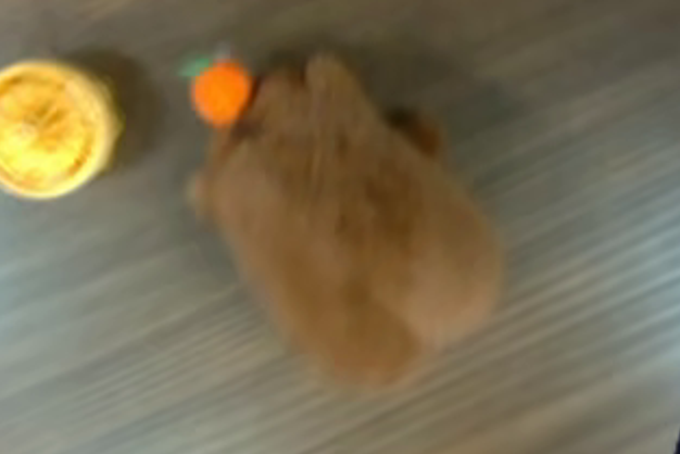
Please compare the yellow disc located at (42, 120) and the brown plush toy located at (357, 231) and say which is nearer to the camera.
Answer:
The closer one is the brown plush toy.
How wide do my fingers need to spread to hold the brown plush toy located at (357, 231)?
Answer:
Maybe 7.8 centimetres.
